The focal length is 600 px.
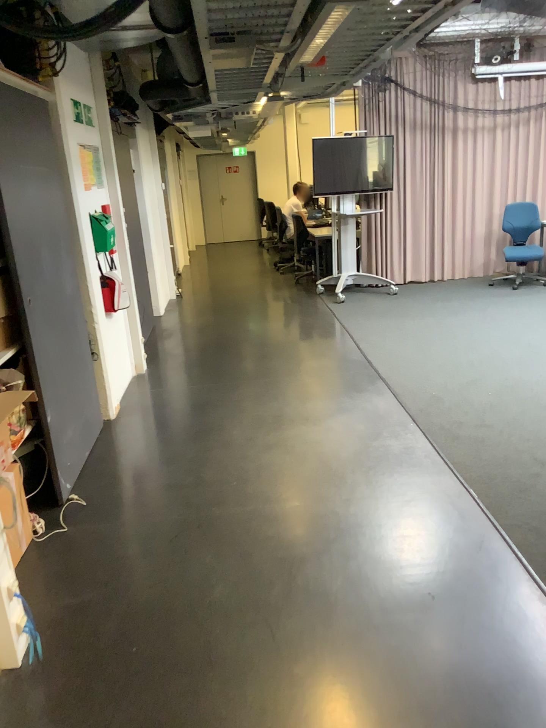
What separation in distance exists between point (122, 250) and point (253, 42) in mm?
2559

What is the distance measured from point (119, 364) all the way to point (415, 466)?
2402 millimetres

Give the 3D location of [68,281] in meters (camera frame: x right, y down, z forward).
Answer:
(-1.18, -0.43, 3.50)

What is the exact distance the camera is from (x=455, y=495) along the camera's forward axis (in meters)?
2.92

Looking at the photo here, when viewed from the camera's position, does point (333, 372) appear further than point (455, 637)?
Yes

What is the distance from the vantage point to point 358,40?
3.17m

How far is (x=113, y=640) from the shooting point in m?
2.16

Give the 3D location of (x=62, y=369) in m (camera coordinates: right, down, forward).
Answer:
(-1.16, 0.08, 3.35)

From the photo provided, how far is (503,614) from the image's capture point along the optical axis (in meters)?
2.15

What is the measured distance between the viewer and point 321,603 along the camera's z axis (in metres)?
2.26

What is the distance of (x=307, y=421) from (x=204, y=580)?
1.63 metres

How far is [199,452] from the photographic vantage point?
11.7 feet

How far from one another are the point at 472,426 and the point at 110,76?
376 centimetres

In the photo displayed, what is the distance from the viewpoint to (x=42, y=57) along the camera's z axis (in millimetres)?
3406

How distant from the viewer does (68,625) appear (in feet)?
7.36

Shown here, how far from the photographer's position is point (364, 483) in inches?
122

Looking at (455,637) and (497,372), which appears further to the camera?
(497,372)

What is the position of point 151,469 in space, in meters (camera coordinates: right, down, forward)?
(-0.68, 0.64, 3.40)

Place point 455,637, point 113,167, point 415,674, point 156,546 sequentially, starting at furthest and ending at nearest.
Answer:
1. point 113,167
2. point 156,546
3. point 455,637
4. point 415,674

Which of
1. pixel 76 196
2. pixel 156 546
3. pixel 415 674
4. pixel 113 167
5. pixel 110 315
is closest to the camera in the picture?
pixel 415 674

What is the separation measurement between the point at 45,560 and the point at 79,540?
0.56 feet

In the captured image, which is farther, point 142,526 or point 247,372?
point 247,372

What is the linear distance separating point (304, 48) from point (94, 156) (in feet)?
6.77
